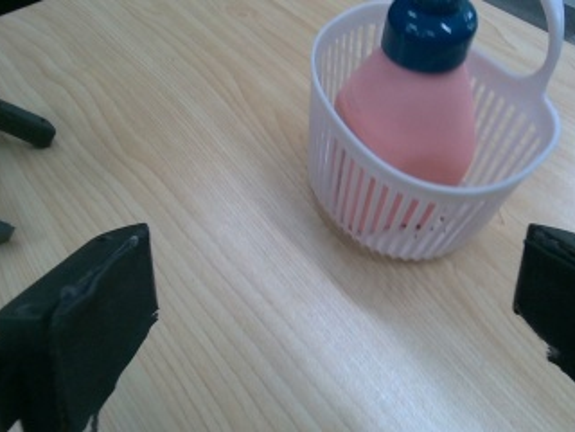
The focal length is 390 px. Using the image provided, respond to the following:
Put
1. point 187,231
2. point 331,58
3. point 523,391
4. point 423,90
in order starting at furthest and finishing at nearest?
point 187,231 → point 331,58 → point 523,391 → point 423,90

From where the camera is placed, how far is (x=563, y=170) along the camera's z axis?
0.905 ft

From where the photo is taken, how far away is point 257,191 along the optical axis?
276mm

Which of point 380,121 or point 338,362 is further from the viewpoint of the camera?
point 338,362

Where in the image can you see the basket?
(421, 216)

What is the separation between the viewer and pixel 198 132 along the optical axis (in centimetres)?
30.8

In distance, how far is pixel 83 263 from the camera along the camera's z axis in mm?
73

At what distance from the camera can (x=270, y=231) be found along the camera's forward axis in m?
0.258

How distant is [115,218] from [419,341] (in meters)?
0.209

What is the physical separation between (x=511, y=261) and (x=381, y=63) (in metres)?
0.152

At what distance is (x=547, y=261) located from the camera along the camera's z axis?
0.079 m

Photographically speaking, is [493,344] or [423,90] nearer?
[423,90]

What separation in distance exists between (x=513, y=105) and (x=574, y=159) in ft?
0.421

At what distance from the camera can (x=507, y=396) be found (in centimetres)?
20.0

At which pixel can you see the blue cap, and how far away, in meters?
(430, 31), 0.154 meters

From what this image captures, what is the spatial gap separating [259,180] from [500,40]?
273mm

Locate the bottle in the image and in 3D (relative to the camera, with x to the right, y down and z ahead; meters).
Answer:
[408, 112], at (0.055, -0.047, 0.175)

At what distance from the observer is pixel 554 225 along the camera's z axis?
0.252 m

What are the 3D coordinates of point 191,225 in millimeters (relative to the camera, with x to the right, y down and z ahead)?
(-64, 7, 263)

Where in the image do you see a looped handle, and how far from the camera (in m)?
[552,35], 0.165 m

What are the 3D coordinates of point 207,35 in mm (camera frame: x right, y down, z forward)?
(-77, -174, 377)
